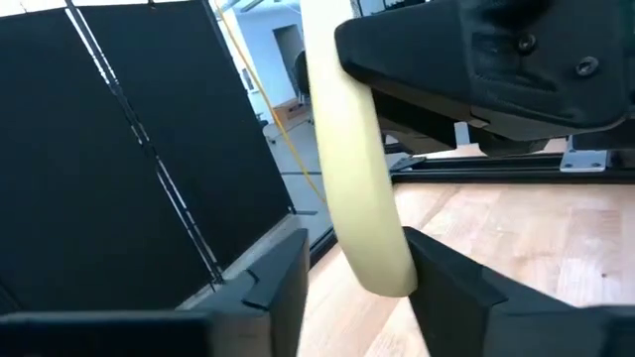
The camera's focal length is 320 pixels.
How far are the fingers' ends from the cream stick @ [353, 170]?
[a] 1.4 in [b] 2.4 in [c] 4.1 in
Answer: [a] 1.4 in
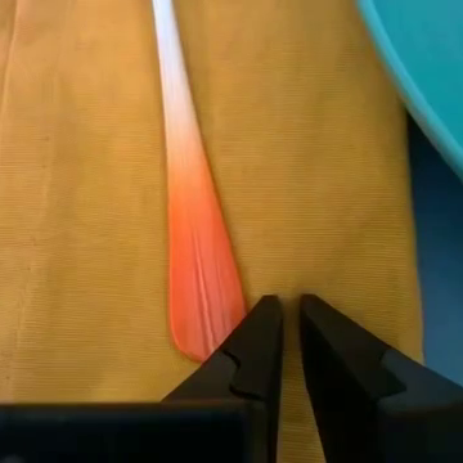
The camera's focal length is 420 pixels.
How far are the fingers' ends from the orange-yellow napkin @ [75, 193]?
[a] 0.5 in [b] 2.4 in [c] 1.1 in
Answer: [b] 2.4 in
